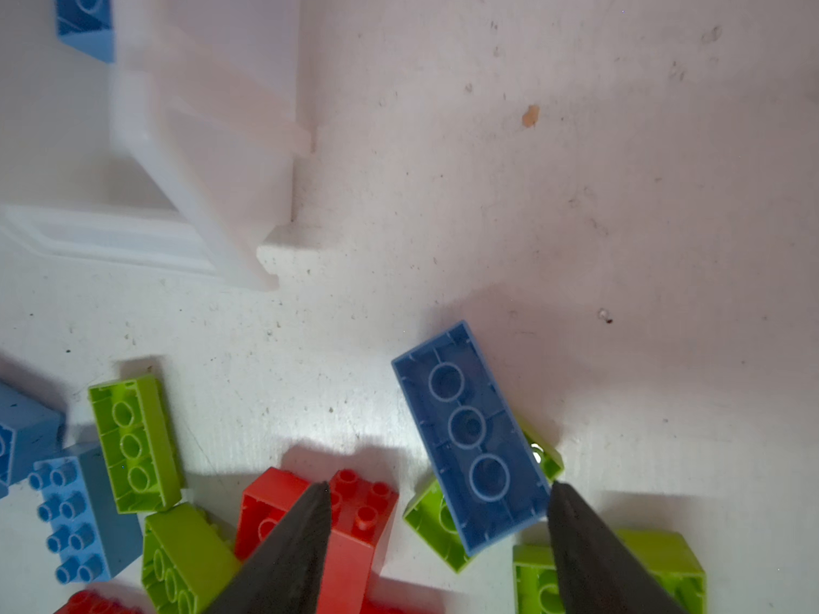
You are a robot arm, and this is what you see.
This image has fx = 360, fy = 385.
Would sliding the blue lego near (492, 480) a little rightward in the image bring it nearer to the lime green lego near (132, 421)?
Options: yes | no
no
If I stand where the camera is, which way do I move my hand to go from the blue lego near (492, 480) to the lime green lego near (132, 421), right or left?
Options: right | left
left
